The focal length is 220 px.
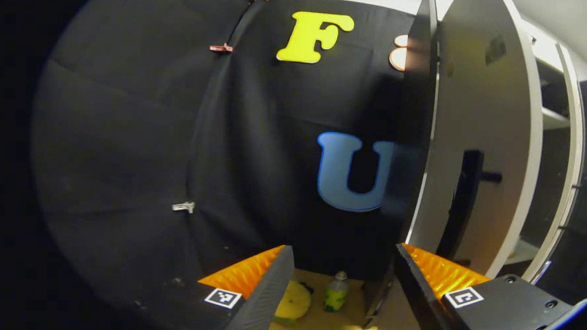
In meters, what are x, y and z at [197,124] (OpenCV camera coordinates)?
(-0.382, -0.166, 0.755)

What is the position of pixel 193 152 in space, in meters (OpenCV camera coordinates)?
(-0.395, -0.044, 0.763)

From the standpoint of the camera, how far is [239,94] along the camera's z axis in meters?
0.787

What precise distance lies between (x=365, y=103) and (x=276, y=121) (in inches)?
13.19

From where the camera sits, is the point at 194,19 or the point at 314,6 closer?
the point at 194,19

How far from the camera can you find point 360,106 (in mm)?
706

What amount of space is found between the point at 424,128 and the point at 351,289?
742 mm

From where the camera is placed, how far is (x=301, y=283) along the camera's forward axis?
679 mm

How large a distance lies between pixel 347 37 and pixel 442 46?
1.712 feet

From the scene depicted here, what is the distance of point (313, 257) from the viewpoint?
0.790 metres

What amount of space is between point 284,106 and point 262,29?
44.1 centimetres

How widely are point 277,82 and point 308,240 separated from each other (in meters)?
0.699

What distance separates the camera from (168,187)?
2.196 feet

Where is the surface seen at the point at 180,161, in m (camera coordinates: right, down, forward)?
(-0.427, -0.005, 0.711)

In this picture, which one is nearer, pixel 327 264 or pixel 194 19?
pixel 194 19

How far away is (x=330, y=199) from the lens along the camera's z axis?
750mm

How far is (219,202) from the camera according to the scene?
82.4cm

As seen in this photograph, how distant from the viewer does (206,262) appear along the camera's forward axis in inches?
32.65

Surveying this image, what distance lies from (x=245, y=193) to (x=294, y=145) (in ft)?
0.949

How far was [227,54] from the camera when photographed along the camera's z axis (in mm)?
771

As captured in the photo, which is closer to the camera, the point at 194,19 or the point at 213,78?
the point at 194,19
